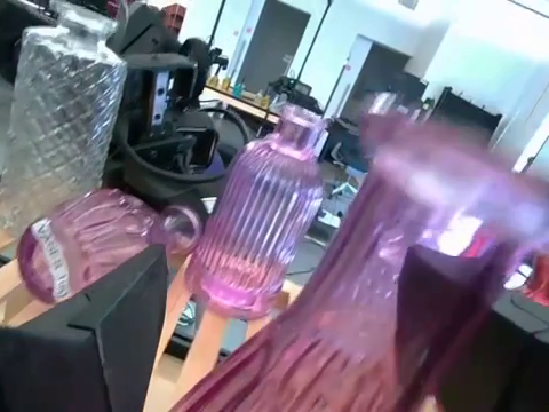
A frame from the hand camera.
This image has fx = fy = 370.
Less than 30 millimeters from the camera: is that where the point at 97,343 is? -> No.
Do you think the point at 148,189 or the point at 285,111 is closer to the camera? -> point at 285,111
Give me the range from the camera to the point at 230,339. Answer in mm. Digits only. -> 215
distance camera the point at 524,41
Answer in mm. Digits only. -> 3984
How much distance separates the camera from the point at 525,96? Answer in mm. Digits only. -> 4066
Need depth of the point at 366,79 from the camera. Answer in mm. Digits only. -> 4417
